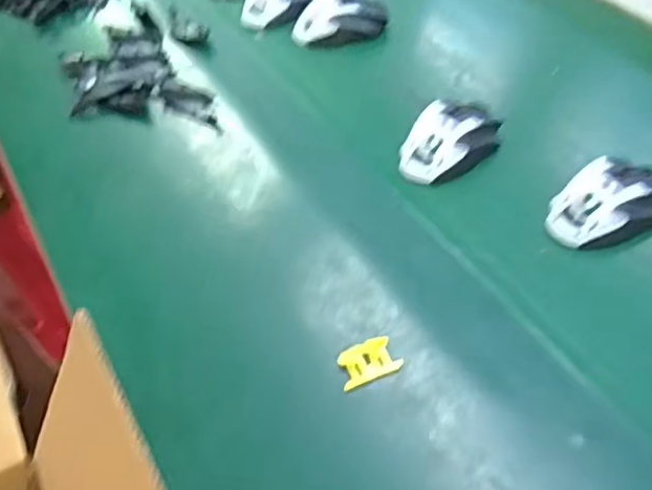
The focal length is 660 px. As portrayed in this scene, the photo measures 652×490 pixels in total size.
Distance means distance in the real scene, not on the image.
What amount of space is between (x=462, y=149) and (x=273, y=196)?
0.184 m

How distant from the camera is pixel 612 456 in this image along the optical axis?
16.92 inches

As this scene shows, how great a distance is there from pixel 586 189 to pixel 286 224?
0.265 m

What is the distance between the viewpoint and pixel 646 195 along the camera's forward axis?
1.805ft

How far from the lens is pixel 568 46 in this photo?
0.750 m

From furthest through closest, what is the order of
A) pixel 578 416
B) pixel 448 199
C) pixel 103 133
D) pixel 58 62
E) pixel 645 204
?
1. pixel 58 62
2. pixel 103 133
3. pixel 448 199
4. pixel 645 204
5. pixel 578 416

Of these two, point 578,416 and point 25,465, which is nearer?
point 578,416

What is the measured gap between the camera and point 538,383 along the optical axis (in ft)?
1.495

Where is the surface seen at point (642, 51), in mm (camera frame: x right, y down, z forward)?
(335, -204, 708)

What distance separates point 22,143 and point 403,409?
1.613ft

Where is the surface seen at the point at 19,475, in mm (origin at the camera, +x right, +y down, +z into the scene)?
(-271, 204, 581)

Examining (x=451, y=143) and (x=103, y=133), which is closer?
(x=451, y=143)

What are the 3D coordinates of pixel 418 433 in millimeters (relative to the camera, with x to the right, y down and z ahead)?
(65, 133, 460)

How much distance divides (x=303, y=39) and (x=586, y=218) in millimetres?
415

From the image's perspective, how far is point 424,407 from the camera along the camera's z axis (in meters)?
0.469

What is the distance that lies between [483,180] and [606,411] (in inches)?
10.03

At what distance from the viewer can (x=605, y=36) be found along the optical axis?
0.732 meters

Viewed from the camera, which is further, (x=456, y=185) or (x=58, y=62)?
(x=58, y=62)

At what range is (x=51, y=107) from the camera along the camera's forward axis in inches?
29.17

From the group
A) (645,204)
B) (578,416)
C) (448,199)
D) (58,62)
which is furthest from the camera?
(58,62)

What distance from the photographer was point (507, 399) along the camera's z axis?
17.89 inches

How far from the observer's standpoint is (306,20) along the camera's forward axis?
2.644 ft

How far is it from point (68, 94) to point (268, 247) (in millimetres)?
327
